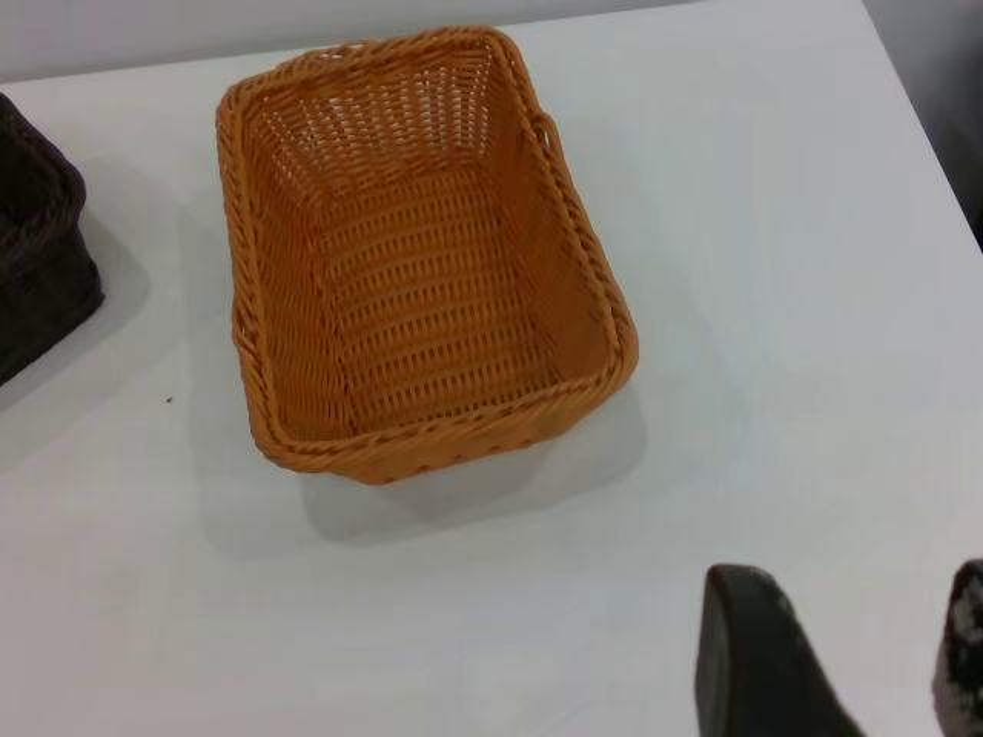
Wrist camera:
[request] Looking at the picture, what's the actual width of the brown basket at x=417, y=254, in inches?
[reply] 7.5 in wide.
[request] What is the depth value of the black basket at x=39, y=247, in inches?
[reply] About 21.0 in from the camera.
